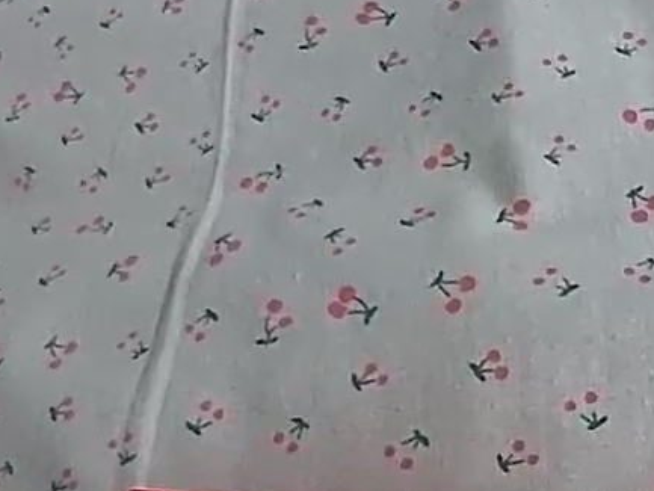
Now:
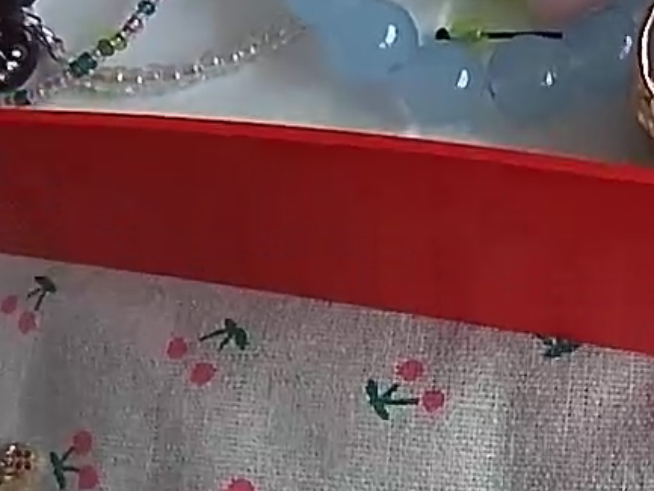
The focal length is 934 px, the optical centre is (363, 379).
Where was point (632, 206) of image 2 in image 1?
out of view
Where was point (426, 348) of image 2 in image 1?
out of view
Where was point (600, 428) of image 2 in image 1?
out of view
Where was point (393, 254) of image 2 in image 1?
out of view
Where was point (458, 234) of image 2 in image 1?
out of view
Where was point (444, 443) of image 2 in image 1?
out of view
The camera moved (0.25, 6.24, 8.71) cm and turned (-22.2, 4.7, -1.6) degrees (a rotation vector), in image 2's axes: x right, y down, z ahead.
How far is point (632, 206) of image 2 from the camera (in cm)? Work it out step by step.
Same point in image 1: out of view, so can't triangulate
Estimated depth ≈ 9.4 cm
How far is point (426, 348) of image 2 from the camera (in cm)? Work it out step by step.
Same point in image 1: out of view, so can't triangulate
Estimated depth ≈ 14.6 cm
